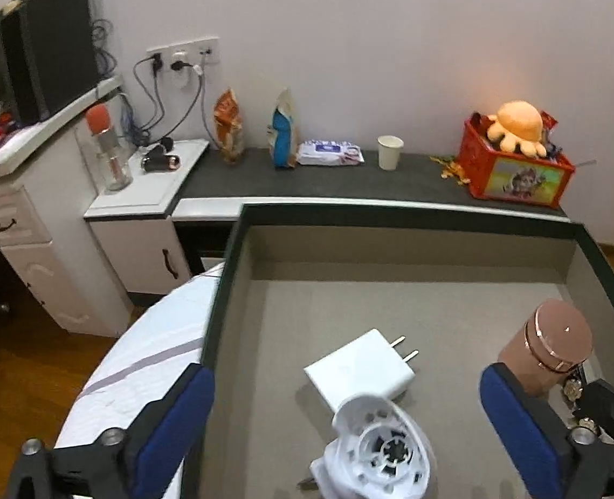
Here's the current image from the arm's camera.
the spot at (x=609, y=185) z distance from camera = 96.7 cm
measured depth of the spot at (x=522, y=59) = 74.5 cm
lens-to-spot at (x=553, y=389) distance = 16.7 cm
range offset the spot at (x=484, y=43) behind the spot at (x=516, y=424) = 67.4 cm
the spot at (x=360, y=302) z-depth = 23.2 cm
